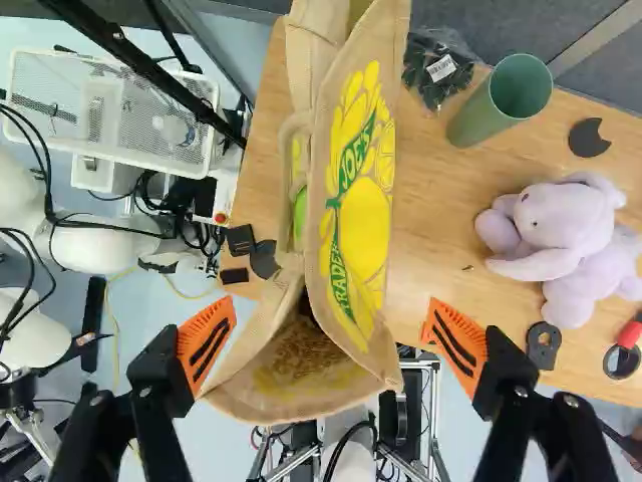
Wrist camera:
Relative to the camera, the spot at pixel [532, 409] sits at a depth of 9.7 centimetres.
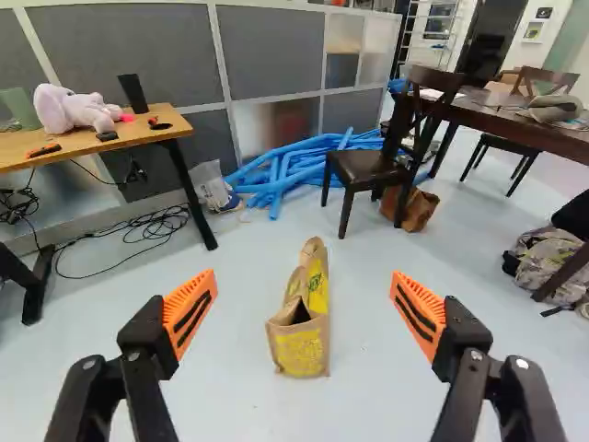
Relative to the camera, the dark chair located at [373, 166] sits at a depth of 132.7 centimetres.
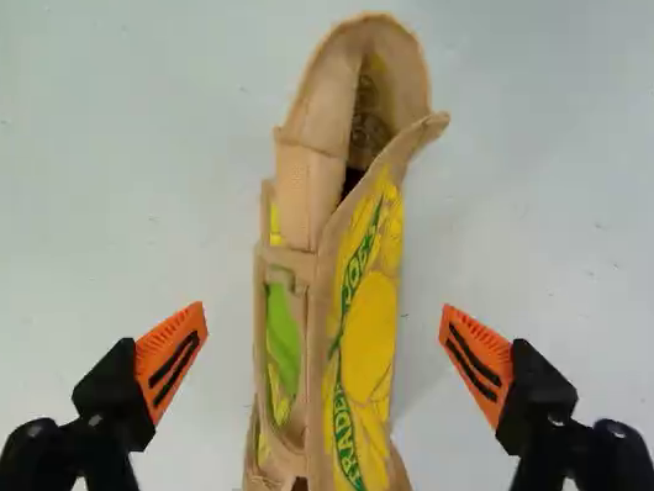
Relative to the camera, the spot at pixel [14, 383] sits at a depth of 50.0 centimetres.
